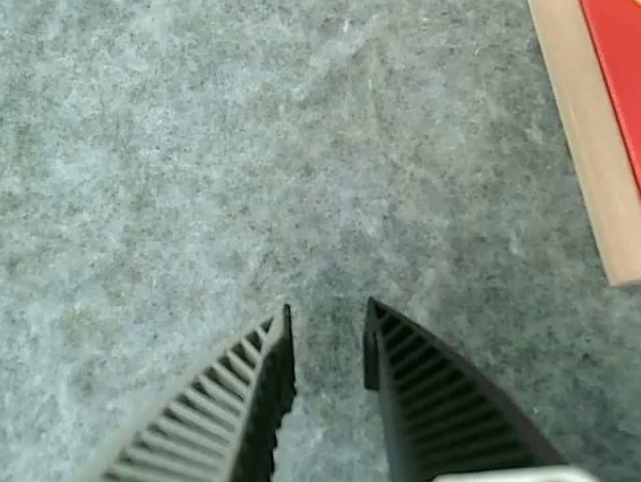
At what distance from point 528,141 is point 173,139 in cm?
9.0

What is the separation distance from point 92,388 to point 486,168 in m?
0.110

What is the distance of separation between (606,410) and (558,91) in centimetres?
7.6

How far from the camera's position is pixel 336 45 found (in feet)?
0.506

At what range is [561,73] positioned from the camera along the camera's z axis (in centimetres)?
14.4

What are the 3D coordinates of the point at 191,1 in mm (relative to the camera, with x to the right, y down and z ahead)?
(-34, -64, 160)

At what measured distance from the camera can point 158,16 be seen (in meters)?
0.160

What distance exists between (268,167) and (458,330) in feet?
0.203

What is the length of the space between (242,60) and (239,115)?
0.015 meters

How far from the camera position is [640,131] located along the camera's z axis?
0.459 ft

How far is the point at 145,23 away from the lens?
160mm

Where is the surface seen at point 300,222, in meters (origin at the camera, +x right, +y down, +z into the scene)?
(-0.005, -0.005, 0.150)

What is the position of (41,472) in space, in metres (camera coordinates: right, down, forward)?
(-0.067, 0.055, 0.148)

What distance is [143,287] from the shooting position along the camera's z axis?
151mm

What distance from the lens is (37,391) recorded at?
15.1 centimetres

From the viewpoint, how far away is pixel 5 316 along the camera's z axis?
154mm

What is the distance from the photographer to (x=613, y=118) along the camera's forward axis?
141 mm

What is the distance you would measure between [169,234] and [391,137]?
6.1 centimetres
